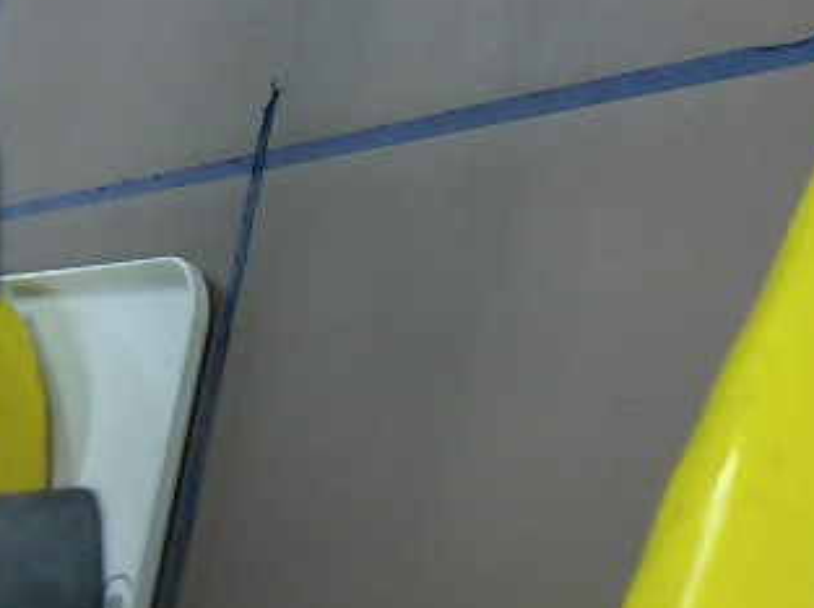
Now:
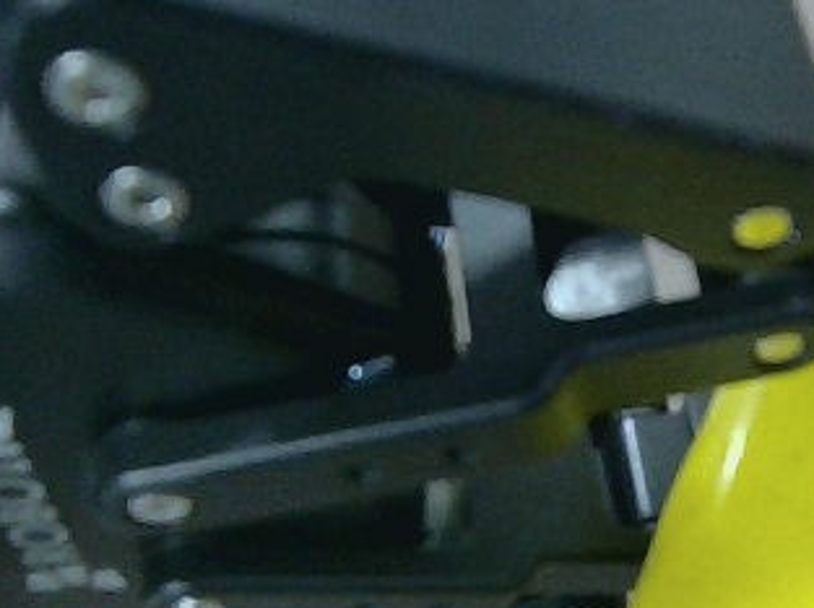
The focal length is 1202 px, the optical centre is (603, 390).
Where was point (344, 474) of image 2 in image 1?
moved
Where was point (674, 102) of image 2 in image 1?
moved
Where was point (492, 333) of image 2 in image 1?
moved
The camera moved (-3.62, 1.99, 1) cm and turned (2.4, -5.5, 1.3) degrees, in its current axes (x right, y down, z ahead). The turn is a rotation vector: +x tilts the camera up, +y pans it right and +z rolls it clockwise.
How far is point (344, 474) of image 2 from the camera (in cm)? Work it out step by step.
In image 1: it moved, so can't triangulate
Estimated depth ≈ 12.1 cm
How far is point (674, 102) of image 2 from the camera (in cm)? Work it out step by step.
In image 1: it moved, so can't triangulate
Estimated depth ≈ 9.4 cm
